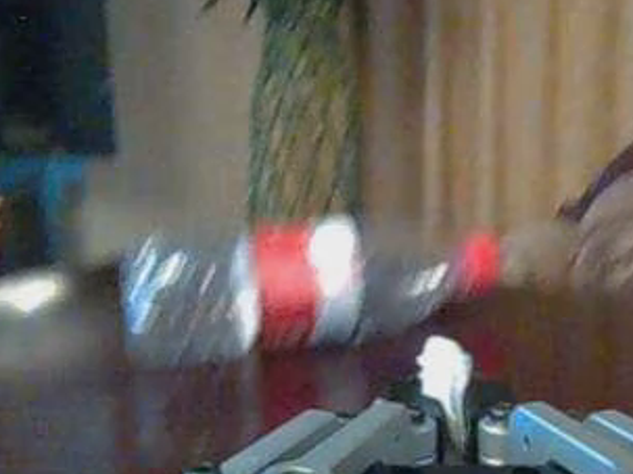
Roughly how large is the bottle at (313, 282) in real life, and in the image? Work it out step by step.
Physical size ≈ 21.4 cm
Opposite edges: (123, 305), (499, 261)
Apparent size = √((499 − 123)² + (305 − 261)²) = 379 px
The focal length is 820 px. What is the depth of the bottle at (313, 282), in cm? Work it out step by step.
Distance = focal length × physical size / apparent size = 820 × 21.4 / 379 = 46.3 cm
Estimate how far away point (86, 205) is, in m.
2.552
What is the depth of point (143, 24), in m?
2.638
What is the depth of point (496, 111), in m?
2.503
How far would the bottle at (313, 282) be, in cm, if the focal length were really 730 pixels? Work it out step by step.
Distance = focal length × physical size / apparent size = 730 × 21.4 / 379 = 41.2 cm
